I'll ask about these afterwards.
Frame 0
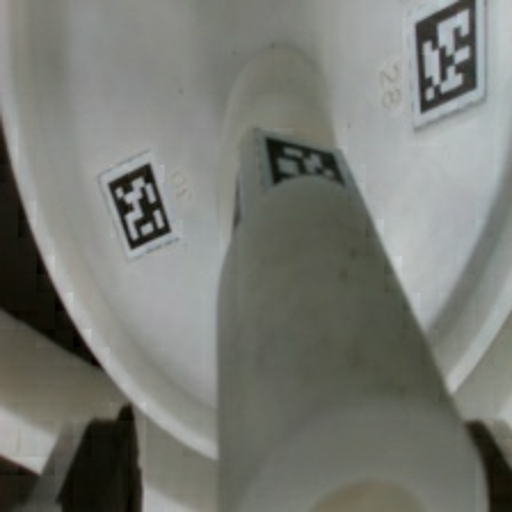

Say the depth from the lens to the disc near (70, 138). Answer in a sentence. From the viewpoint of this photo, the disc near (70, 138) is 14.9 centimeters away.
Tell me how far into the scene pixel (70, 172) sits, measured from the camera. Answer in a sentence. The distance from the camera to pixel (70, 172) is 15.4 centimeters.
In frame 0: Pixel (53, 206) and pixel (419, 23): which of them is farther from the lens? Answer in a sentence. Between pixel (53, 206) and pixel (419, 23), the object deeper in the scene is pixel (53, 206).
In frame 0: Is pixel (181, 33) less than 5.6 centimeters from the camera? no
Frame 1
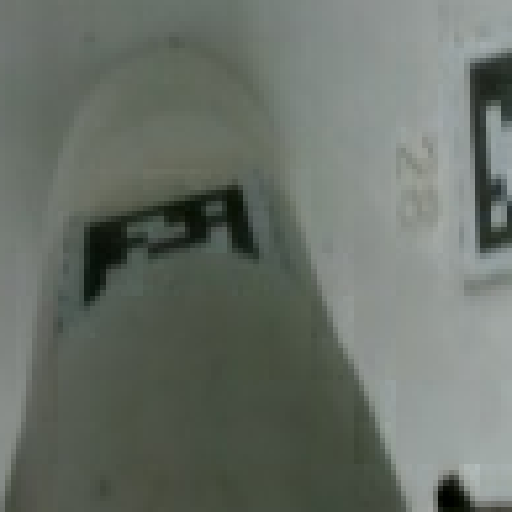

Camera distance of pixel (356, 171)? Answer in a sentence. Pixel (356, 171) is at a depth of 14.7 centimeters.
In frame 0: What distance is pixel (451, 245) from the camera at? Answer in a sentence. Seen from the camera, pixel (451, 245) lies at a depth of 16.0 centimeters.
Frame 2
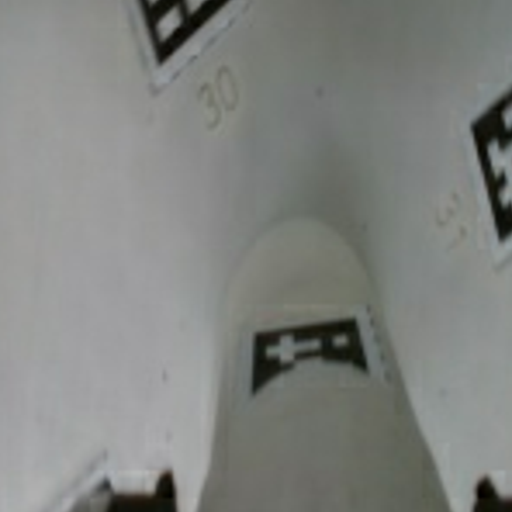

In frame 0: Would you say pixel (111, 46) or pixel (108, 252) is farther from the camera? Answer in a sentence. When pixel (111, 46) and pixel (108, 252) are compared by camera distance, the farther is pixel (108, 252).
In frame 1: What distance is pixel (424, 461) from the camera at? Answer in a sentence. The estimated depth of pixel (424, 461) from the camera is 16.0 centimeters.
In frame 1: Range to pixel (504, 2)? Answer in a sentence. Along the camera's viewing axis, pixel (504, 2) is 14.6 centimeters out.
